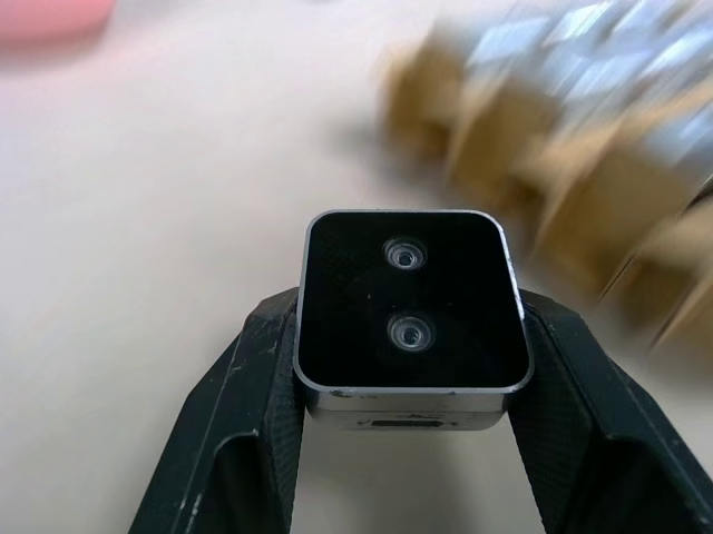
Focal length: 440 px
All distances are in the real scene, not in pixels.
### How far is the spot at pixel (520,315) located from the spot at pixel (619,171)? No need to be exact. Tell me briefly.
Roughly 71 mm in a straight line.

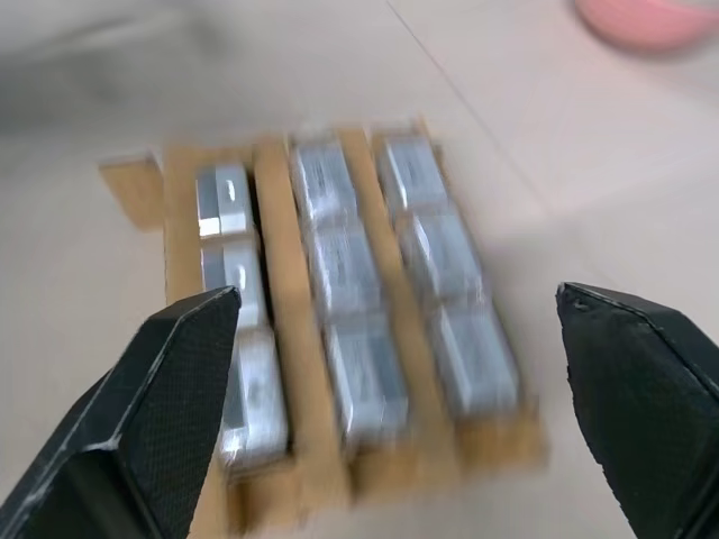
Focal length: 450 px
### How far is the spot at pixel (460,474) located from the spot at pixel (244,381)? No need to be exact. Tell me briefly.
Roughly 87 mm in a straight line.

